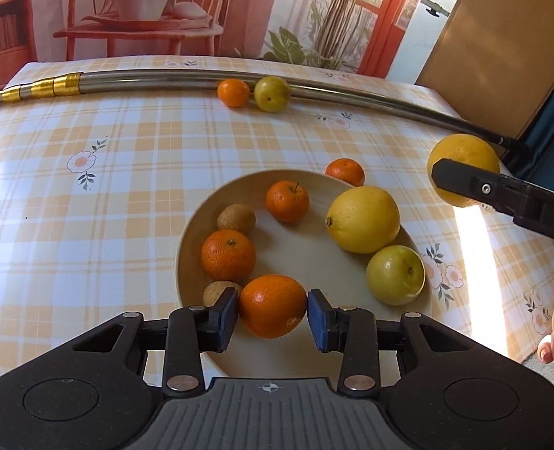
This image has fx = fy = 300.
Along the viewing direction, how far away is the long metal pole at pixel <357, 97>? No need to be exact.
approximately 41 centimeters
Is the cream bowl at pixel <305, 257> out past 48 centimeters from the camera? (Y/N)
N
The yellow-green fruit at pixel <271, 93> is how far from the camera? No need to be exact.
approximately 33 centimeters
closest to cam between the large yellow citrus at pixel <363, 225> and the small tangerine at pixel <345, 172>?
the large yellow citrus
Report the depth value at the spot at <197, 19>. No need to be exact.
approximately 61 centimeters
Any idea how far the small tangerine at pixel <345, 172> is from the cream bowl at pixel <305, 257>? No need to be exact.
approximately 10 centimeters
